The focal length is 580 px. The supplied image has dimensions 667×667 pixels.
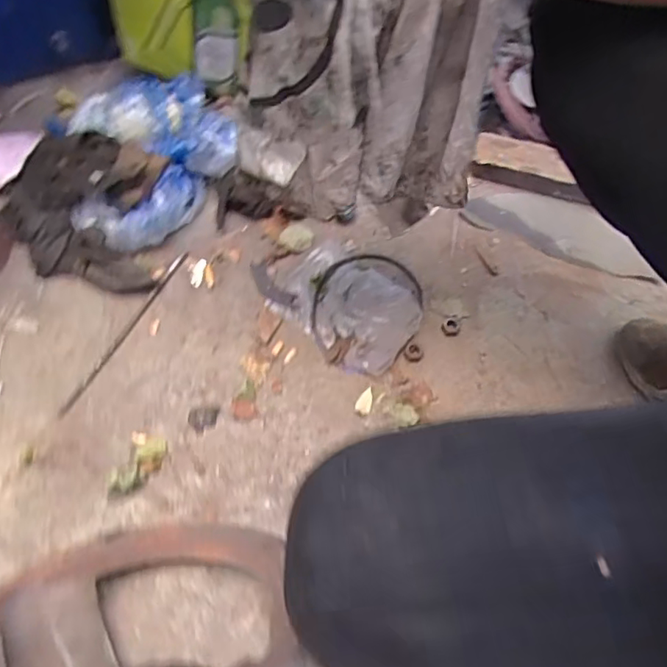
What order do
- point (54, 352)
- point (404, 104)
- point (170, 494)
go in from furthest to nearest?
1. point (54, 352)
2. point (170, 494)
3. point (404, 104)

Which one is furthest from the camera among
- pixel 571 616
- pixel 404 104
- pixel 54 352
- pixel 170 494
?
pixel 54 352

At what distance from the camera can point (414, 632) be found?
266 mm

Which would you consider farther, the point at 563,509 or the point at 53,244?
the point at 53,244

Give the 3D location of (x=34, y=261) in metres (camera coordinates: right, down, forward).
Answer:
(-0.443, -0.108, 0.860)

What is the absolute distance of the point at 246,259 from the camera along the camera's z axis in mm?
876

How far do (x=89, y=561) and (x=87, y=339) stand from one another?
299mm

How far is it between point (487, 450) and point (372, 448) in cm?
6.2

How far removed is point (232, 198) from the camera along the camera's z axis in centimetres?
87.0

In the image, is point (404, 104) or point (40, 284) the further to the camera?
point (40, 284)

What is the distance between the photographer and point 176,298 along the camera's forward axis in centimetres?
84.4

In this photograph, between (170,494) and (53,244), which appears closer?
(170,494)

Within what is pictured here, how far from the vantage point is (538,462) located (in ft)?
0.98

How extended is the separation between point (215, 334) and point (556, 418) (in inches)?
21.12

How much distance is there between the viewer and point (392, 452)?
0.32 metres

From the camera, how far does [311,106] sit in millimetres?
515

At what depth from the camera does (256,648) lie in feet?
2.14

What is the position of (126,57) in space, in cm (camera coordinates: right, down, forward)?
(-37.4, -49.8, 102.1)

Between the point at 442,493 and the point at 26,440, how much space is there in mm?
662

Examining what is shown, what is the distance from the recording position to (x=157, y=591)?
2.226 ft

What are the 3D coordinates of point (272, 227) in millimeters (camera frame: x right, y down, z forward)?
(-95, -166, 893)

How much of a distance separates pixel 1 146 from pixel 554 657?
3.327ft

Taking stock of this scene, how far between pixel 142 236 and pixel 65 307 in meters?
0.15
